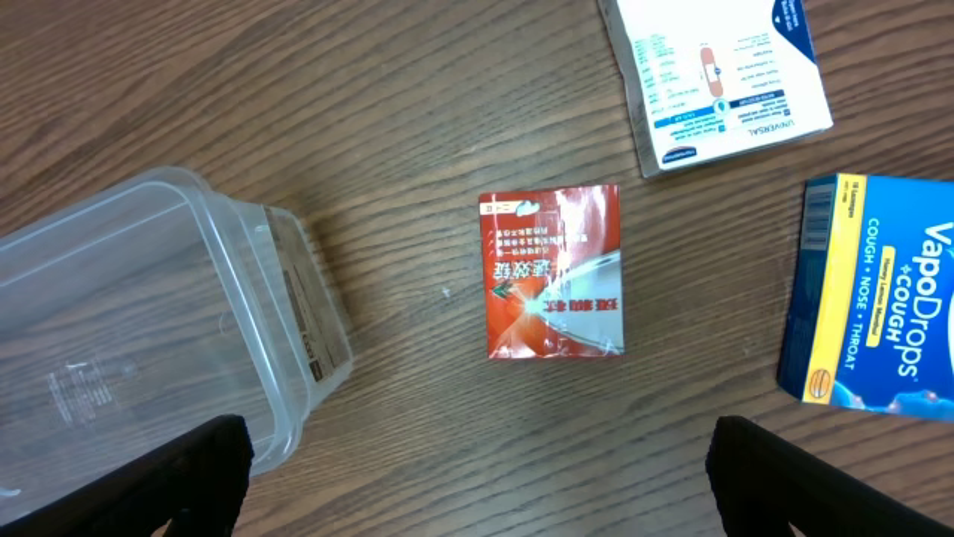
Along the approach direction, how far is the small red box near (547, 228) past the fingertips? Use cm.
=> 15.8 cm
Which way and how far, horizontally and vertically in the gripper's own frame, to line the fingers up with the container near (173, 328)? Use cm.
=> 19.5 cm to the left, then 9.4 cm down
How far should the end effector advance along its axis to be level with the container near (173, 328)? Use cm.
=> 19.2 cm
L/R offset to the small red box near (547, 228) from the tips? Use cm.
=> 3.7 cm to the right
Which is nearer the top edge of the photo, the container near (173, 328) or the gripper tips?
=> the container near (173, 328)
